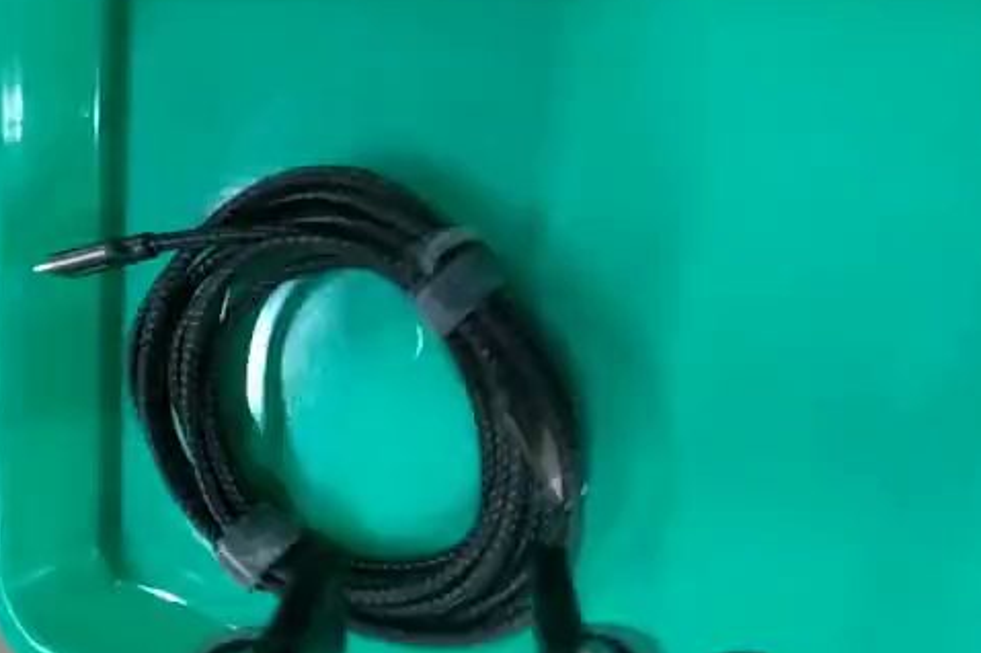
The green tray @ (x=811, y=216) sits 4 inches from the gripper's fingertips.
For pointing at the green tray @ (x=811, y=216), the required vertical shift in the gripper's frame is up.
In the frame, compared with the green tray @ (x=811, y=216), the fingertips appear lower.
